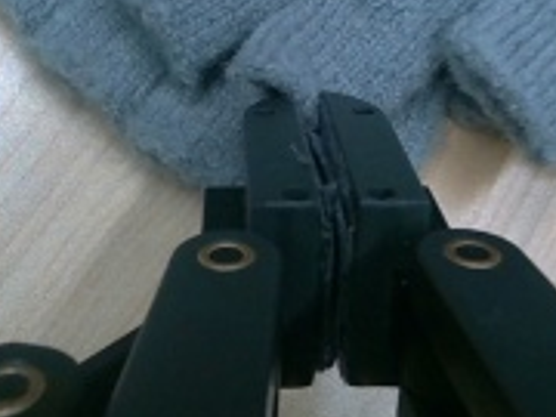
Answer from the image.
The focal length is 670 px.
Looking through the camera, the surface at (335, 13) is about 103 millimeters away.
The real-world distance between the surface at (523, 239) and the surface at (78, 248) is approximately 78 millimeters.
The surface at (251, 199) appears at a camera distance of 82 millimeters.
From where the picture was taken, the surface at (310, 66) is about 100 millimeters away.
